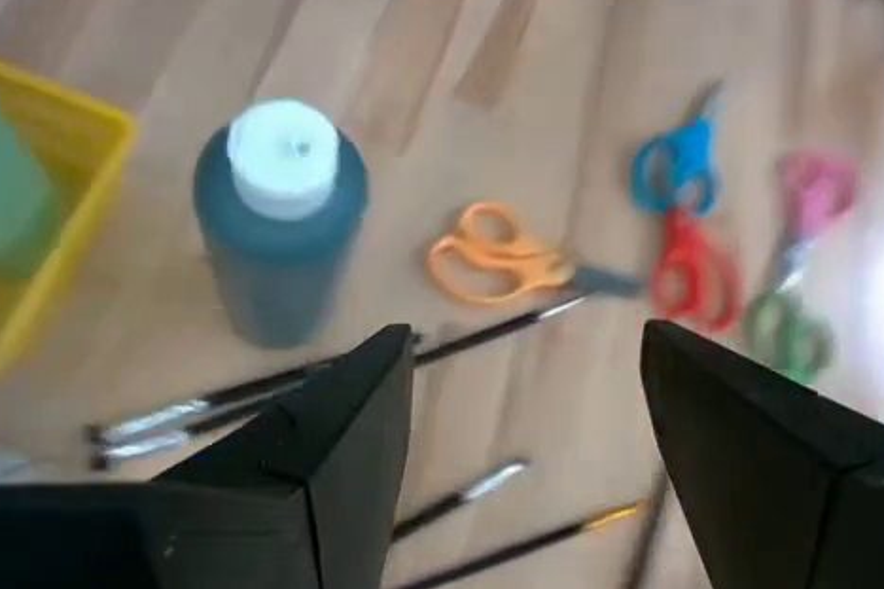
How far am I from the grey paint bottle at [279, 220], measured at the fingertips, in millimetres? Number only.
92
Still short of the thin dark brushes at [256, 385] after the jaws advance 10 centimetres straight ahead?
yep
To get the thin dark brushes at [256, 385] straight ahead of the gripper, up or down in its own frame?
down
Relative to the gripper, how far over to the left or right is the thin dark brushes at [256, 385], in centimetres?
left 11.5
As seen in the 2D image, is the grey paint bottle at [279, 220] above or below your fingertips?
above
